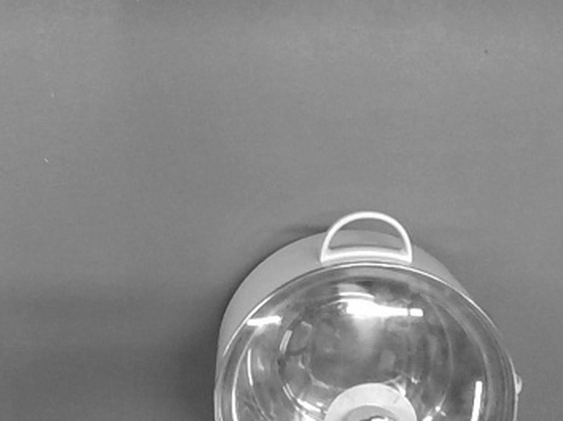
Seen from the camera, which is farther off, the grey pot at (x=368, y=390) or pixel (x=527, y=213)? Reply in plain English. It's pixel (x=527, y=213).
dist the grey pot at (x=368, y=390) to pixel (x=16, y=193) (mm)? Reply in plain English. It's about 370 millimeters.
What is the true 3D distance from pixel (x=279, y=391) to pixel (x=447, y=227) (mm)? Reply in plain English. About 222 millimeters, straight-line.
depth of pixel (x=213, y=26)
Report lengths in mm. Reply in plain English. Approximately 561 millimeters.
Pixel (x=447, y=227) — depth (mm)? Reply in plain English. Pixel (x=447, y=227) sits about 598 millimeters away.
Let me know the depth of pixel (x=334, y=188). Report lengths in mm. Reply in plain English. About 588 millimeters from the camera.
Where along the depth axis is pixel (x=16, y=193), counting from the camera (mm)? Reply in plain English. It's about 575 millimeters away.
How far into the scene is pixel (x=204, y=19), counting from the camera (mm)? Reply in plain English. Somewhere near 560 millimeters.
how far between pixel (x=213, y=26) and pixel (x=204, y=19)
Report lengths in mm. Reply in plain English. About 10 millimeters apart.
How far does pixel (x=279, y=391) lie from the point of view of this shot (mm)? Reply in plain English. Looks like 558 millimeters.
